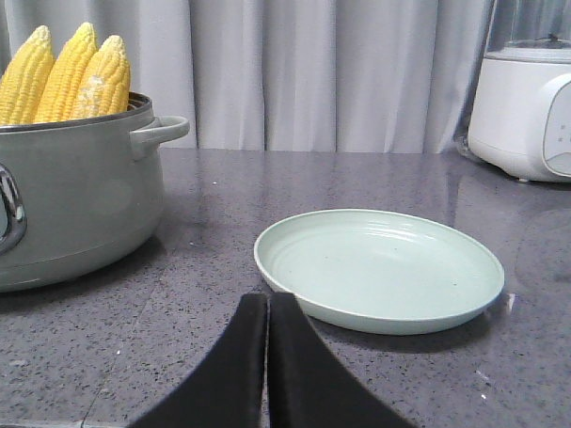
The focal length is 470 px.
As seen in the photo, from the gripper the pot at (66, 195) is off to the left.
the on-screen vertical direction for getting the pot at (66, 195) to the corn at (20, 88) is up
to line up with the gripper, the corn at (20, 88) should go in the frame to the right.
